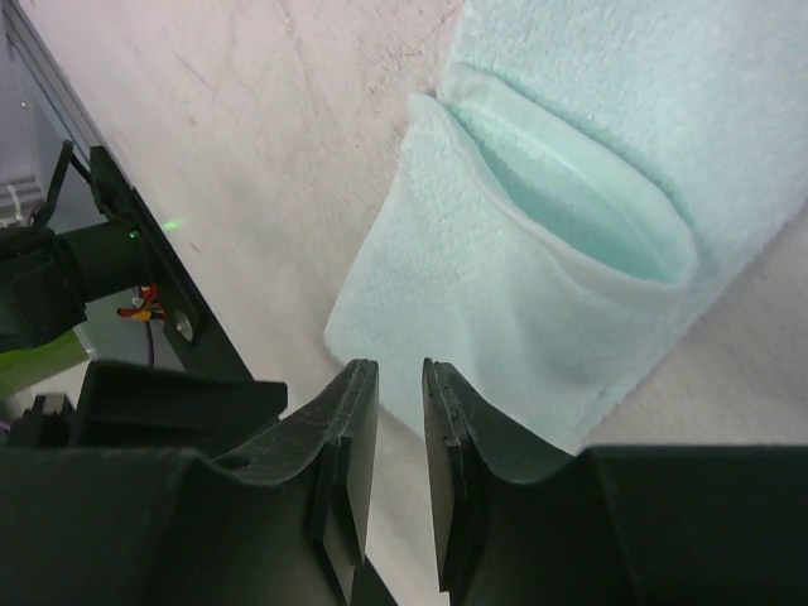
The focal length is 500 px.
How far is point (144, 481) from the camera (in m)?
0.032
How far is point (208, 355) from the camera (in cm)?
45.6
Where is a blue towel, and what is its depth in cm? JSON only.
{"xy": [604, 158], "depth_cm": 14.8}
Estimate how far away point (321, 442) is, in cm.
8.2
